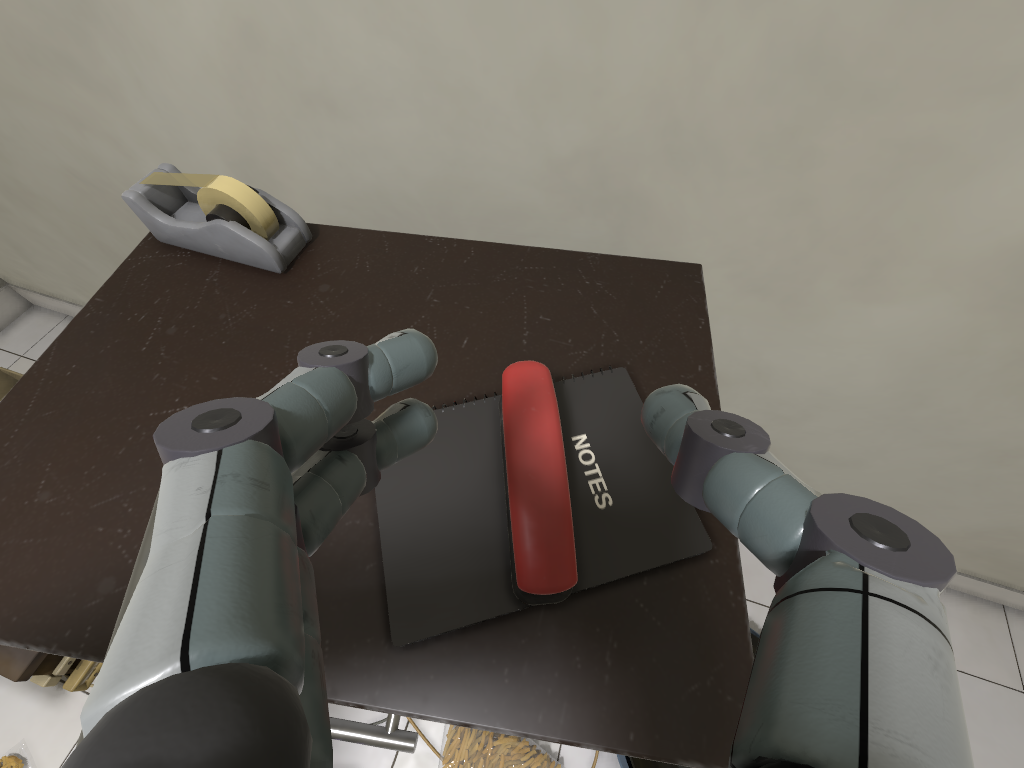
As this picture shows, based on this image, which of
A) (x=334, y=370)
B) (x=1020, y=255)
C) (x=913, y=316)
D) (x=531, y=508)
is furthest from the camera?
(x=913, y=316)

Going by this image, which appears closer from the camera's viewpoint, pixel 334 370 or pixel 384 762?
pixel 334 370

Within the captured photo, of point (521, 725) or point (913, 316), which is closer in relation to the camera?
point (521, 725)

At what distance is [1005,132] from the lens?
328mm

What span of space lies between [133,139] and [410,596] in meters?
0.795

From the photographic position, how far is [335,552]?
0.288 m

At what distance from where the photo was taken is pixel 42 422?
0.335 metres

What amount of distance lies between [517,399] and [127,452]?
0.302m

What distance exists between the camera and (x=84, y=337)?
1.243 feet

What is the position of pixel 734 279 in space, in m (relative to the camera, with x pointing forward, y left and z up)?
(0.509, -0.264, 0.124)

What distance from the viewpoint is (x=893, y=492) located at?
0.765 metres

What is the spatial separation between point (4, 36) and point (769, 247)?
98.7 centimetres

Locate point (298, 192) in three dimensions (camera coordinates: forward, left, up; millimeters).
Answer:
(618, 308, 277)

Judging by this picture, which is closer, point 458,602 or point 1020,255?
point 458,602

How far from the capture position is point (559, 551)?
0.234 meters

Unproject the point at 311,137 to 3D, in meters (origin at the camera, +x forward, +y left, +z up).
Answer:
(0.533, 0.250, 0.307)

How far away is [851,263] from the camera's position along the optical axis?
0.449 m

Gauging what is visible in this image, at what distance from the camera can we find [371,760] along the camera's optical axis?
0.825 meters

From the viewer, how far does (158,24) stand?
473 millimetres

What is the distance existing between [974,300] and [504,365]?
49.2 cm

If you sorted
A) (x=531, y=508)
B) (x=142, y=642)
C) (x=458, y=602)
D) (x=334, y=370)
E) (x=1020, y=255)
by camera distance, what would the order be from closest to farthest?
(x=142, y=642), (x=334, y=370), (x=531, y=508), (x=458, y=602), (x=1020, y=255)

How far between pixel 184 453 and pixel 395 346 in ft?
0.178

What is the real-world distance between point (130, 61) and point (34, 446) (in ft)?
1.631
